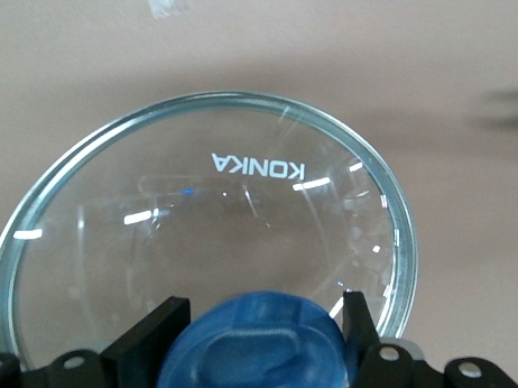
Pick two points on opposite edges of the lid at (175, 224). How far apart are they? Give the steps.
Physical size: about 17.1 cm
Edge pixels: (1, 240), (406, 205)
Size in pixels = sqrt((406 - 1)^2 + (240 - 205)^2) = 407 px
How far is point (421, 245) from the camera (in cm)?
36.0
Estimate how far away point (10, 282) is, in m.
0.173
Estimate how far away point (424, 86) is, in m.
0.321
